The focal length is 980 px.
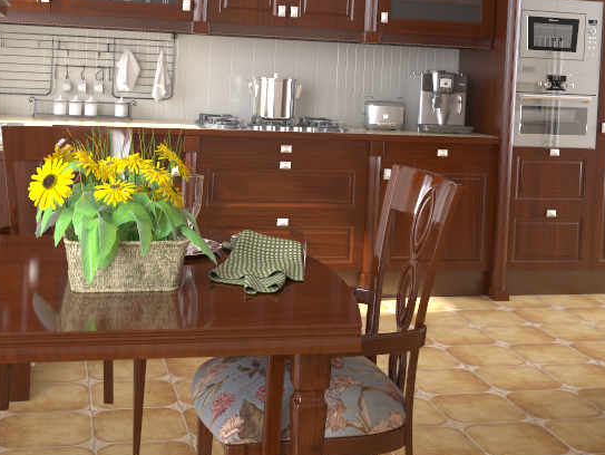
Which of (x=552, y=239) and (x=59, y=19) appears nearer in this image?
(x=59, y=19)

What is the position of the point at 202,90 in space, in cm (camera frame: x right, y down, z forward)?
(-52, -71, 511)

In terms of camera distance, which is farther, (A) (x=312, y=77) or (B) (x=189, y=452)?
(A) (x=312, y=77)

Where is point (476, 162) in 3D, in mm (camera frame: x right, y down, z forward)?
(872, -325, 4921)

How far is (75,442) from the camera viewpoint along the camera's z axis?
301 centimetres

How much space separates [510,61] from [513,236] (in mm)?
895

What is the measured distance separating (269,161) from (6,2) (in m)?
1.62

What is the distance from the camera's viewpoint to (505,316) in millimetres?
4692

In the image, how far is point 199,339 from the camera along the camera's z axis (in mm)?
1446

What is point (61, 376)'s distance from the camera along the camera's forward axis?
11.8ft

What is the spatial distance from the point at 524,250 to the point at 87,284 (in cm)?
375

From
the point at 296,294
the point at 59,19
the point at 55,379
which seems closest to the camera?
the point at 296,294

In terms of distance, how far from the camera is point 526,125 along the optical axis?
16.3 feet

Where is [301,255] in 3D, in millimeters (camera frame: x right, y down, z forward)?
(-2, 53, 1919)

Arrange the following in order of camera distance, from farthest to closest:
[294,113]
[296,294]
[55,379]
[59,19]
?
[294,113] → [59,19] → [55,379] → [296,294]

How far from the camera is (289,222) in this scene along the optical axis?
4.74 meters

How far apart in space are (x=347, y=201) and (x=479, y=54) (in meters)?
1.13

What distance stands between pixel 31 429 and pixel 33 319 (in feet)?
5.77

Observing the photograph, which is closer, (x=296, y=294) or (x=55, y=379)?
(x=296, y=294)

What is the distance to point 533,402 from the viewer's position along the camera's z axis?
3524mm

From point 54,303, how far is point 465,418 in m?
2.08

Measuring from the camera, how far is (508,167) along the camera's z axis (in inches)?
193

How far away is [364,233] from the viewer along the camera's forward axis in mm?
4838
